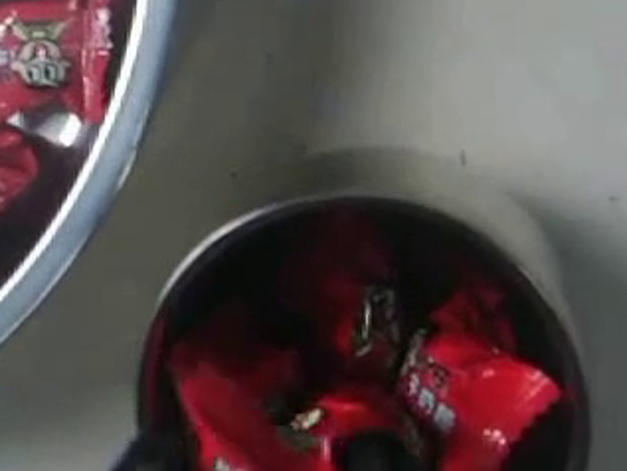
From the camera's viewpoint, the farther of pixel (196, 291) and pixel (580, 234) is pixel (580, 234).
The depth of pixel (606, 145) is 21 cm.
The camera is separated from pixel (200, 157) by 22 cm.
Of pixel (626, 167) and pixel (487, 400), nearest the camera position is pixel (487, 400).
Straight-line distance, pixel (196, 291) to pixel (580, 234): 10 cm.
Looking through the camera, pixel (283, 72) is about 22 cm away.
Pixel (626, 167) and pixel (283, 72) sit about 8 cm from each other.
